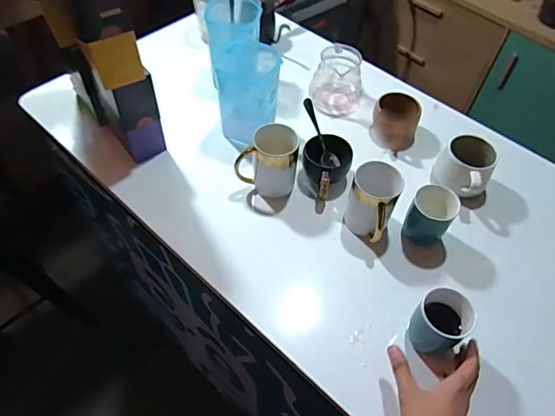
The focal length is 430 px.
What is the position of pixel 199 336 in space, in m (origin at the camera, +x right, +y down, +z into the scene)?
(-0.177, 0.293, 0.976)

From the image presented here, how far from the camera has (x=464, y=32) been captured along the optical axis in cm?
145.1

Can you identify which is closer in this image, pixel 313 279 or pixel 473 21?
pixel 313 279

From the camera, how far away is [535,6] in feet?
4.361

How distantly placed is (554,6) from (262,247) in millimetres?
1242

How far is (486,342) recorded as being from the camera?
89.4 centimetres

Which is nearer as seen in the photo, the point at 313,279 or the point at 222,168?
the point at 313,279

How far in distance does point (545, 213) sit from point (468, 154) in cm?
31.4

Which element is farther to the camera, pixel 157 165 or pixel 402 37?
pixel 402 37

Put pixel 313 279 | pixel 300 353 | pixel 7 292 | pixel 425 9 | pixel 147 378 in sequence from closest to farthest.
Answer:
pixel 300 353 → pixel 313 279 → pixel 147 378 → pixel 425 9 → pixel 7 292

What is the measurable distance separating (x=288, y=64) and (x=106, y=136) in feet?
1.320

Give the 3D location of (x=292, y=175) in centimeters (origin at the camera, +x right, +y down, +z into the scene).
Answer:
(2.6, -5.3, 70.8)

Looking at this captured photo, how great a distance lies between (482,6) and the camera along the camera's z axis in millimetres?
1440

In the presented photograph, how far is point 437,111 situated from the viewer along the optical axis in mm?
858

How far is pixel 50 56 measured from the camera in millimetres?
1422

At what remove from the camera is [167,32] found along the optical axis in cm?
94.9

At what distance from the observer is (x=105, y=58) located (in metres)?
0.561

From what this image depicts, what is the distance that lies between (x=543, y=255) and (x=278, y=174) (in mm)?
590

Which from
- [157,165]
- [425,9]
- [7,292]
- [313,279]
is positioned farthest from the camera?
[7,292]

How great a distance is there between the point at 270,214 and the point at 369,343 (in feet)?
0.819

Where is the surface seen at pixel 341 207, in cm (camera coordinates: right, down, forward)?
(10.3, -0.1, 69.7)

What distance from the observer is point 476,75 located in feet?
4.932

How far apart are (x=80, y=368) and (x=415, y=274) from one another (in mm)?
1201
